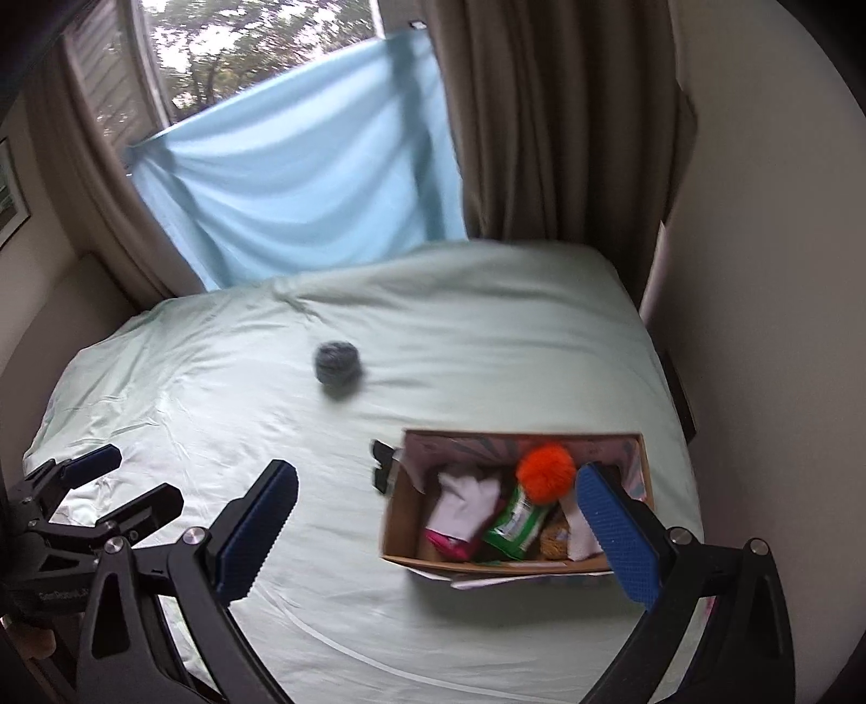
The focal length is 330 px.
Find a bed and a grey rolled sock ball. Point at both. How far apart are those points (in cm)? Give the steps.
Bed: at (486, 336), depth ≈ 61.7 cm
Grey rolled sock ball: at (336, 366), depth ≈ 57.9 cm
Gap across the image ≈ 27.9 cm
Depth gap = 61.7 − 57.9 = 3.8 cm
Straight-line distance = √(gap across the image² + depth gap²) = √(27.9² + 3.8²) = 28.2 cm
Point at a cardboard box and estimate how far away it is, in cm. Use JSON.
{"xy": [395, 520], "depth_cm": 36.6}
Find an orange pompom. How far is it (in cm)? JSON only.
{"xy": [546, 470], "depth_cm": 35.4}
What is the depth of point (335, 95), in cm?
65.9
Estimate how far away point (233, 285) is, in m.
1.186
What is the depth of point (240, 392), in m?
0.652
